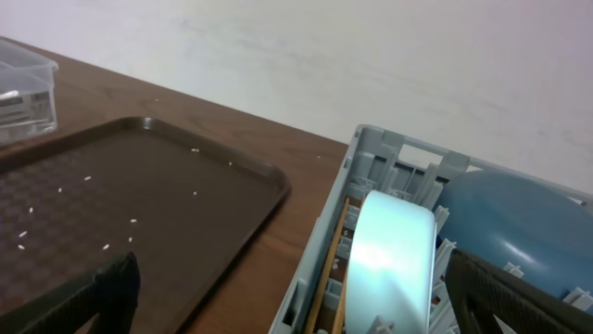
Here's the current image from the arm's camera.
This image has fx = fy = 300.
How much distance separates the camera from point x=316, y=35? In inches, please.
21.8 inches
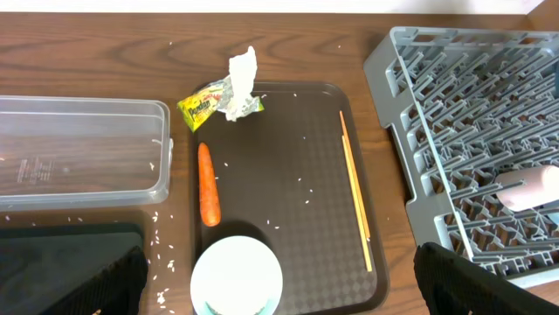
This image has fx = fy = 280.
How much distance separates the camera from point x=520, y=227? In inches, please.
20.7 inches
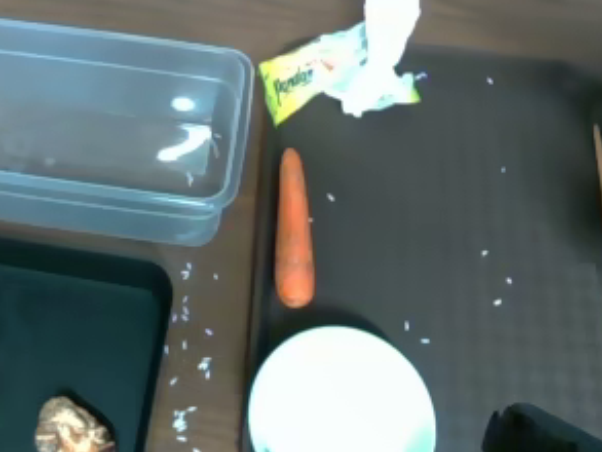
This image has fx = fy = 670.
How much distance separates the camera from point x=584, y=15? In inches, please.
27.0 inches
